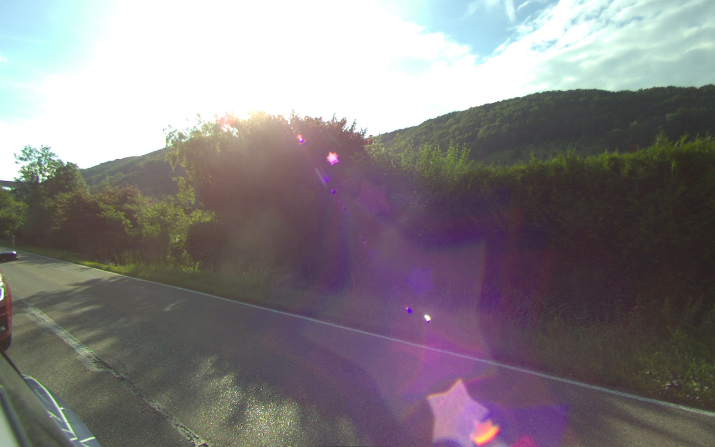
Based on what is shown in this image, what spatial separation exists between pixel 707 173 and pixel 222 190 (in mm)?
13859

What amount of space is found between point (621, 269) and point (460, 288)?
138 inches

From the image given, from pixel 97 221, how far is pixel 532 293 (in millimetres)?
25039

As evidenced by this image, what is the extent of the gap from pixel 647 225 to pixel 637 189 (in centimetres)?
71

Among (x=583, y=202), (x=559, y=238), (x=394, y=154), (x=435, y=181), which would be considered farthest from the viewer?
(x=394, y=154)

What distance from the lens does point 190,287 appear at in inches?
375

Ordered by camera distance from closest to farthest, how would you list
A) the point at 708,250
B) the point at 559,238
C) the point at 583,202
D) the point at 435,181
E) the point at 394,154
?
the point at 708,250
the point at 583,202
the point at 559,238
the point at 435,181
the point at 394,154

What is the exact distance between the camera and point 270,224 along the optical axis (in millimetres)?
15186

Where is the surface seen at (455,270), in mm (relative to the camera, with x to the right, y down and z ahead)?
(2777, 1259, 9966)

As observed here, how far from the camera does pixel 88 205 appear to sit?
23596 millimetres

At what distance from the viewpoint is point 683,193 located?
6.44 meters

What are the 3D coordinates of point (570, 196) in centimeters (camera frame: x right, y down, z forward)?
(461, -52, 785)

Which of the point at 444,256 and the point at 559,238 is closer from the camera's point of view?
the point at 559,238

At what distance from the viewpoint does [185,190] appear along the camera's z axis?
22.6m

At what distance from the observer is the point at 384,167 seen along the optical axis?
410 inches

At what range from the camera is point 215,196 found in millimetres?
14406

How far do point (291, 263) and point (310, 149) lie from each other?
4152mm

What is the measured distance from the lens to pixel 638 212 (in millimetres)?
7189

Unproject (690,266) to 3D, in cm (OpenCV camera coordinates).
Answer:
(622, 79, 681)

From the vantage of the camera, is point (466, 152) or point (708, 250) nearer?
point (708, 250)

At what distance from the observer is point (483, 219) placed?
9131 mm

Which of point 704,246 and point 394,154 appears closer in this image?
point 704,246

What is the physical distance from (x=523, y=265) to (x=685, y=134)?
3809mm
